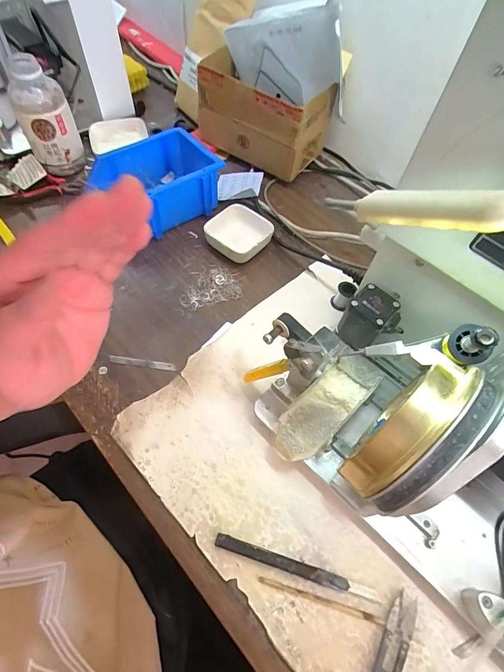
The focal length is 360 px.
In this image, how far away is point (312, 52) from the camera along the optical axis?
0.570 m

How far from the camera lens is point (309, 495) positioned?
1.246 feet

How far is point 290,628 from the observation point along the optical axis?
0.316m

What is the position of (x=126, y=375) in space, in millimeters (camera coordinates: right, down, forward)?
(-150, 47, 431)

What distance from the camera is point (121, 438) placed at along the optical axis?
1.282 ft

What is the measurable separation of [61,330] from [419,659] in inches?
15.75

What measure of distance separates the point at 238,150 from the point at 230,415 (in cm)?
48.2

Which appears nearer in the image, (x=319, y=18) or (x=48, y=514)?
(x=48, y=514)

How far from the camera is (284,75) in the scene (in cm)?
63.4

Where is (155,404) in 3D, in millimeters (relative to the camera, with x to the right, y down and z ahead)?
(-111, 79, 415)

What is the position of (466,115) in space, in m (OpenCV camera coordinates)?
(0.127, -0.130, 0.213)

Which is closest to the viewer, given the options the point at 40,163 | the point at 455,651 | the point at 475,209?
the point at 475,209

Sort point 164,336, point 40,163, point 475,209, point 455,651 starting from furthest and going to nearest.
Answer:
point 40,163 → point 164,336 → point 455,651 → point 475,209

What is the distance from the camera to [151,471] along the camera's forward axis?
1.234 feet

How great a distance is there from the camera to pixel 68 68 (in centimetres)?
65.7

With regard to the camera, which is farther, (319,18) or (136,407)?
(319,18)

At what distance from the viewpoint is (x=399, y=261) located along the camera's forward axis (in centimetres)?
35.5

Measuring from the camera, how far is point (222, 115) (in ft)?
1.984

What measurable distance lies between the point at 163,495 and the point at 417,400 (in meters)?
0.266

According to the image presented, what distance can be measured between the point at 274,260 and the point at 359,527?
364 millimetres

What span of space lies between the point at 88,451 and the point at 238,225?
385mm

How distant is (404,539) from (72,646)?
0.954 ft

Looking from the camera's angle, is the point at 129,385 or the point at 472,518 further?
the point at 129,385
